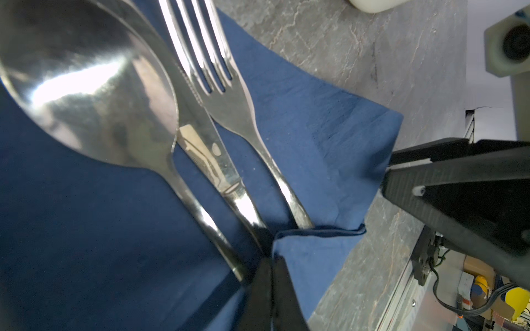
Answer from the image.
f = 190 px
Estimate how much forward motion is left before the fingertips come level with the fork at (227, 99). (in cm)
2.6
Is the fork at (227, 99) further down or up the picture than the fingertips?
up
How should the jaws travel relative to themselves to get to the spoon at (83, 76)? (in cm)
left: 5.5 / up: 8.4 / forward: 0.0
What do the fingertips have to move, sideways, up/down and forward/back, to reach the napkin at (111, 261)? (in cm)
left: 5.4 / up: 3.0 / back: 1.7
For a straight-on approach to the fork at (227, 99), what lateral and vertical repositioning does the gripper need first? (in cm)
left: 1.7 / up: 7.4
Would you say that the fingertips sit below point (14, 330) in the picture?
no
